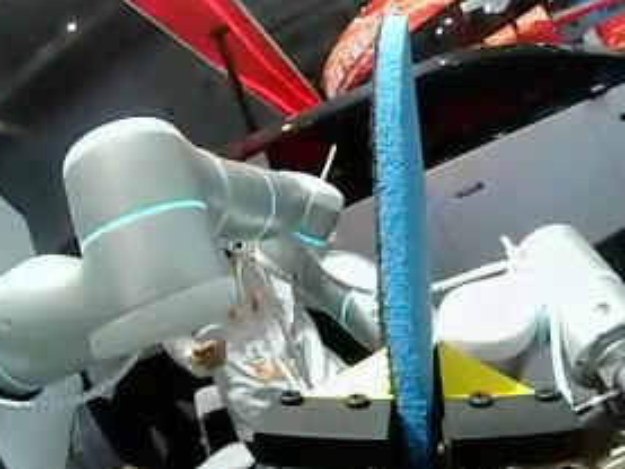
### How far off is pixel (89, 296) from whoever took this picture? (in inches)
15.3 in

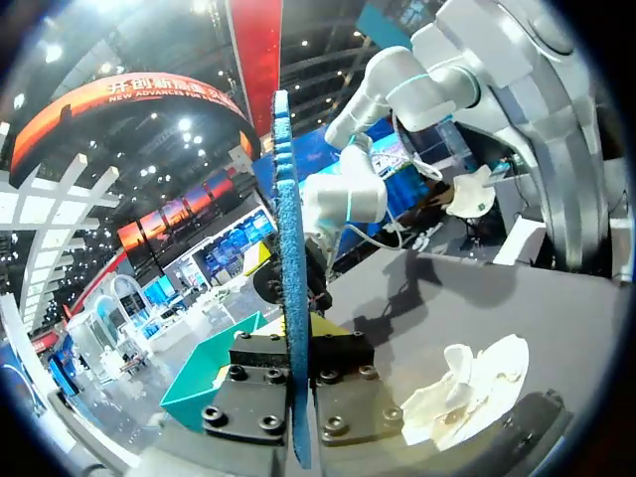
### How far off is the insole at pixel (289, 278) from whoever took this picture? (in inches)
2.6 in

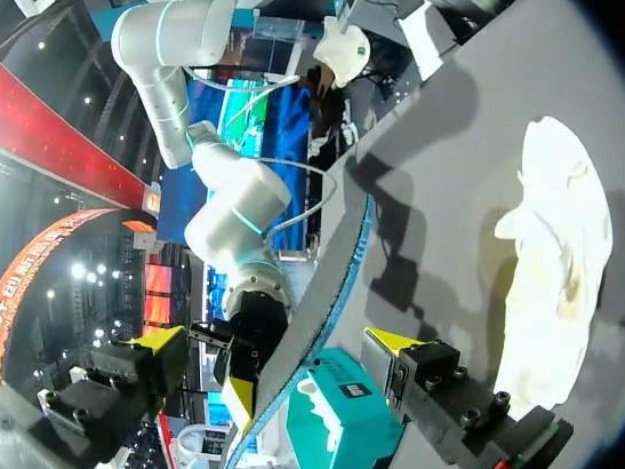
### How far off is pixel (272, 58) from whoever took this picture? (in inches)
171.1 in

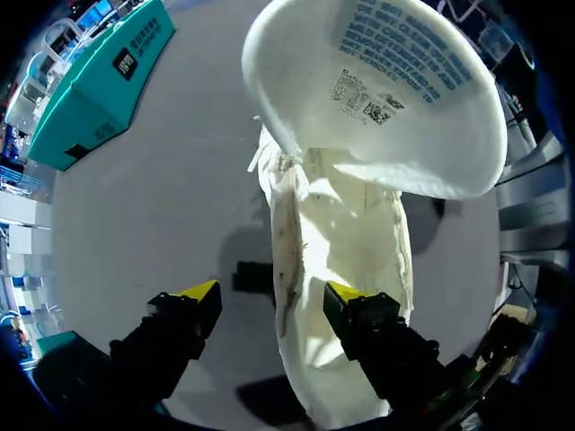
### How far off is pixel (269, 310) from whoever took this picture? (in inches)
6.6 in

